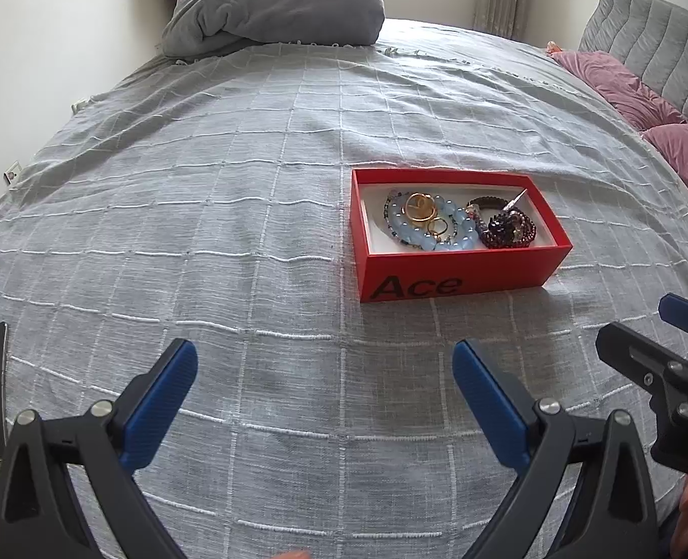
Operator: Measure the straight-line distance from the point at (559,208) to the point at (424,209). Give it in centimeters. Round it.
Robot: Around 22 centimetres, point to point.
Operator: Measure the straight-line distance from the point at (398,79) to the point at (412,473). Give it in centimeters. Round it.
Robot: Around 59 centimetres, point to point.
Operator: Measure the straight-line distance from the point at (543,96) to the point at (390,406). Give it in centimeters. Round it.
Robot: Around 77 centimetres, point to point.
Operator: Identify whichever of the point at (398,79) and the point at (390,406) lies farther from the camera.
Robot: The point at (398,79) is further.
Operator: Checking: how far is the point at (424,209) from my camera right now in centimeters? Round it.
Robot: 23 centimetres or so.
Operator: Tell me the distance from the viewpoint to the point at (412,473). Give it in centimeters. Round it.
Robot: 17 centimetres.
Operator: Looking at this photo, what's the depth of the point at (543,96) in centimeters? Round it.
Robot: It's roughly 54 centimetres from the lens.
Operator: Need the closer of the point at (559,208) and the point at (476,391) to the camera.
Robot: The point at (476,391), I think.
